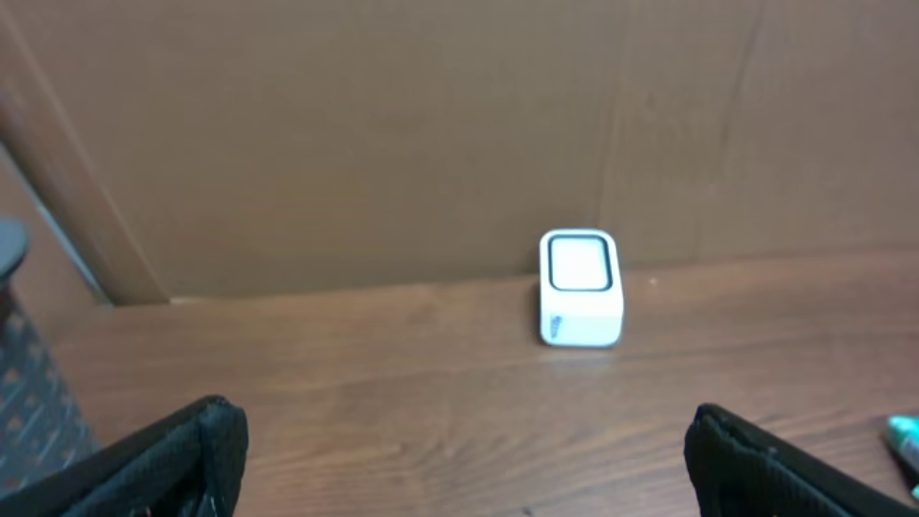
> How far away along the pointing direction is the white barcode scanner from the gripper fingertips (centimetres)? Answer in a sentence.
I'd say 37.5 cm.
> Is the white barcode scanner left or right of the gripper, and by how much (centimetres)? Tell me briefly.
13.4 cm right, approximately.
